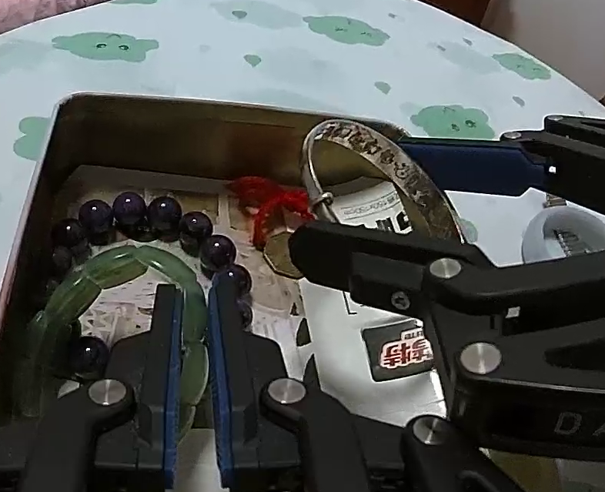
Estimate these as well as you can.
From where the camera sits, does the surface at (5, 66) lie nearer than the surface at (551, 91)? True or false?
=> true
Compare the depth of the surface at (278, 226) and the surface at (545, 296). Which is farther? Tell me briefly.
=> Farther: the surface at (278, 226)
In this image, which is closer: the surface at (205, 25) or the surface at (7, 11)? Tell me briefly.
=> The surface at (205, 25), it seems.
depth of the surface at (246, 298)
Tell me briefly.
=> 174 millimeters or so.
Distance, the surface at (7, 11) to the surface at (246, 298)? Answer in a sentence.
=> It's about 686 millimeters.
